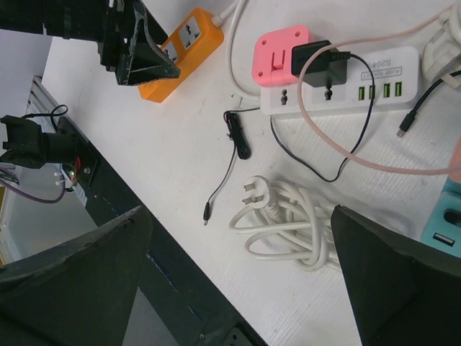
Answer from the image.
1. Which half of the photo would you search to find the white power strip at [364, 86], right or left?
right
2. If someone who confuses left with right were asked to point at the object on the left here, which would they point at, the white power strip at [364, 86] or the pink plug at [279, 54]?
the white power strip
